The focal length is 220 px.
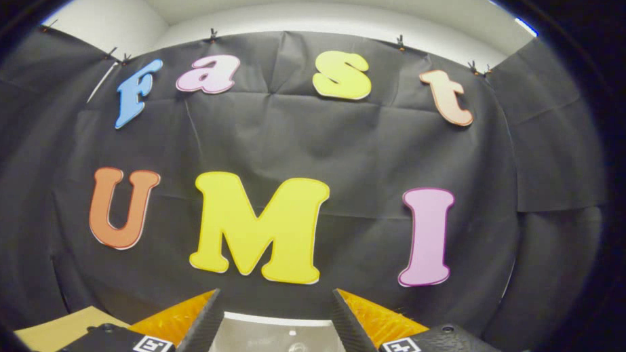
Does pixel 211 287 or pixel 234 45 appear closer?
pixel 211 287

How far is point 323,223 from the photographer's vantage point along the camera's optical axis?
517 mm

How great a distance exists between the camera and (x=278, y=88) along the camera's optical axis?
621mm

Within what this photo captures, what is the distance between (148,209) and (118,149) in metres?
0.309

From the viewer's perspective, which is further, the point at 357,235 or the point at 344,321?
the point at 357,235

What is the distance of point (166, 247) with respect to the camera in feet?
1.524

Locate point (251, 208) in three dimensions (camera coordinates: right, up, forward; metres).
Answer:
(-0.150, -0.090, 0.511)

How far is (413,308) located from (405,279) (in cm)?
12.2

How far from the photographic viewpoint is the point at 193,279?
450 millimetres

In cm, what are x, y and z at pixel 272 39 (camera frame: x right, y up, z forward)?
(-13.0, 62.0, 68.3)

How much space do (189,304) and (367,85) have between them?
742mm

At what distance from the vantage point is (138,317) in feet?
1.216

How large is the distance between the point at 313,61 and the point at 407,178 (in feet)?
1.725

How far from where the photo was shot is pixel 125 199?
0.484 metres

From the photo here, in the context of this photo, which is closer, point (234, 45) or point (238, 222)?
point (238, 222)

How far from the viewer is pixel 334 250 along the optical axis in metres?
0.501

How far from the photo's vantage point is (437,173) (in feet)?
1.812

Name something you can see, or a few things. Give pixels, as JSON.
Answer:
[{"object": "raised lid", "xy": [279, 347]}]
